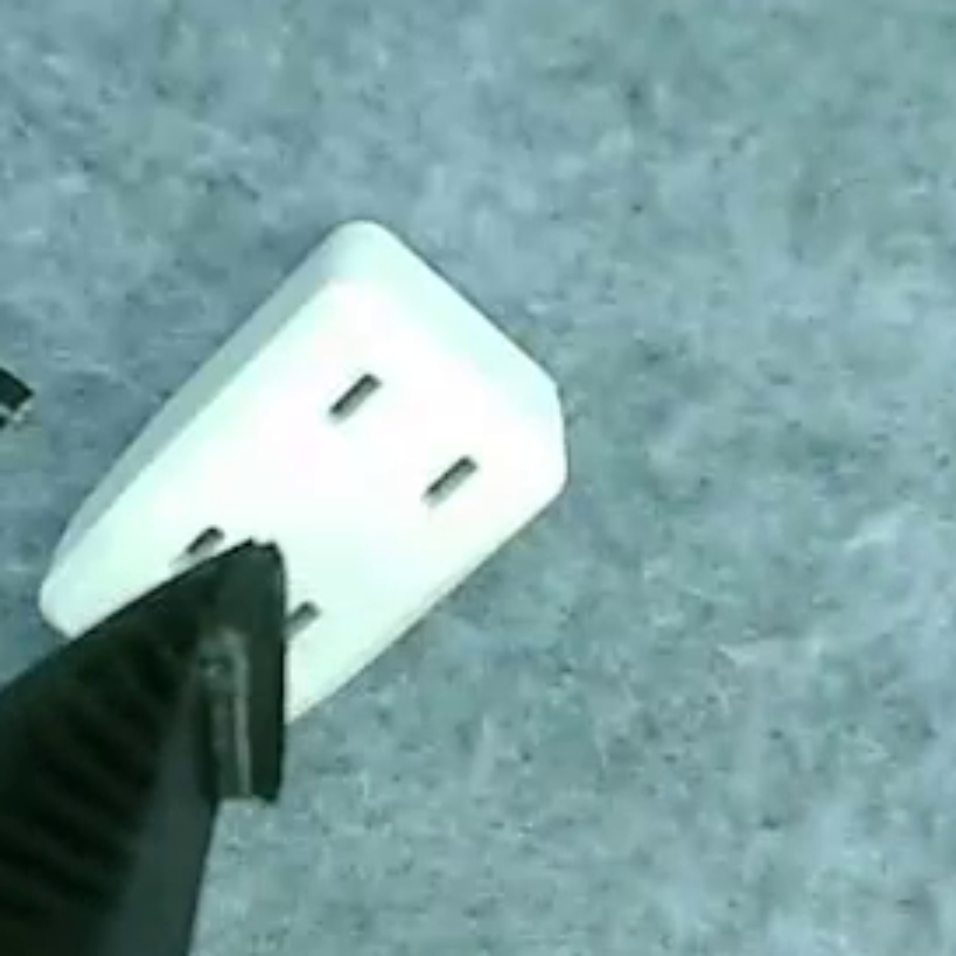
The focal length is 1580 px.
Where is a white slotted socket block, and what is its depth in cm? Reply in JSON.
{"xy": [330, 446], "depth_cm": 14.5}
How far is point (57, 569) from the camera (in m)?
0.153
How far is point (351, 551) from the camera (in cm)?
14.9
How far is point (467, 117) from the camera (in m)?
0.154
